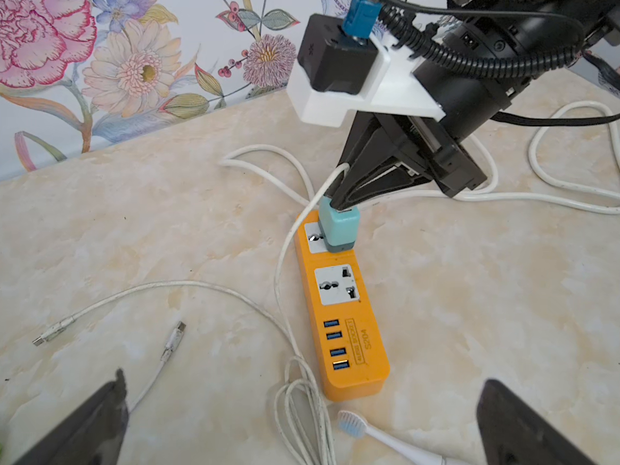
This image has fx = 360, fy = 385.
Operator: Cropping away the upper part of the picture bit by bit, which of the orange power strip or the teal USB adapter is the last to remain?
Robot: The orange power strip
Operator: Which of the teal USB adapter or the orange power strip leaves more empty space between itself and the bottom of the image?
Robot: The teal USB adapter
